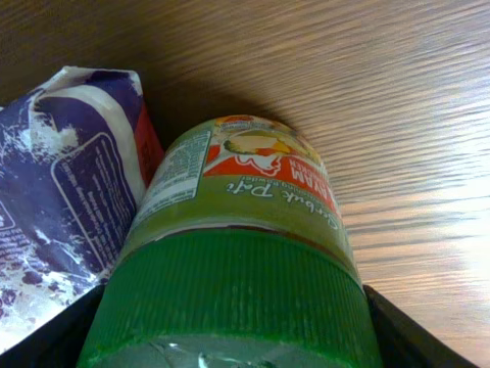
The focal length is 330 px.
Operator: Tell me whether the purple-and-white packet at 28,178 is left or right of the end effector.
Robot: left
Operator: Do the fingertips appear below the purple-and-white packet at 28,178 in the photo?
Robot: yes
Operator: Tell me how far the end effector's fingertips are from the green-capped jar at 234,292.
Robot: ~4.0 centimetres
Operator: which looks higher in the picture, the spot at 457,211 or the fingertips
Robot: the spot at 457,211
